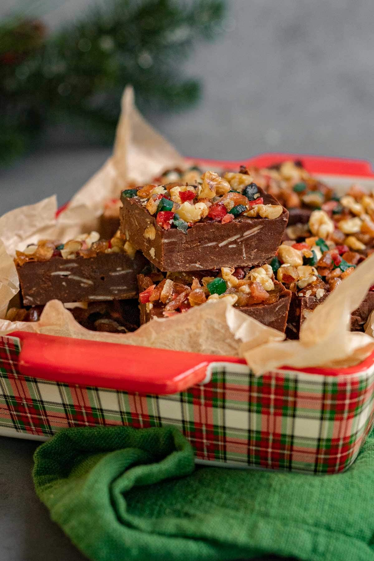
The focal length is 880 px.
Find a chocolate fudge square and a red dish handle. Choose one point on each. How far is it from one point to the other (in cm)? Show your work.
Chocolate fudge square: pixel (202, 226), depth: about 31.1 cm
Red dish handle: pixel (111, 364), depth: about 28.3 cm
Offset in the image plane: about 5.5 cm
Depth offset = 31.1 - 28.3 = 2.8 cm
Distance = sqrt(offset in the image plane^2 + depth offset^2) = sqrt(5.5^2 + 2.8^2) = 6.2 cm
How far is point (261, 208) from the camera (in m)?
0.317
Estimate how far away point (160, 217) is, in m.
0.309
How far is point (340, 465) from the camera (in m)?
0.293
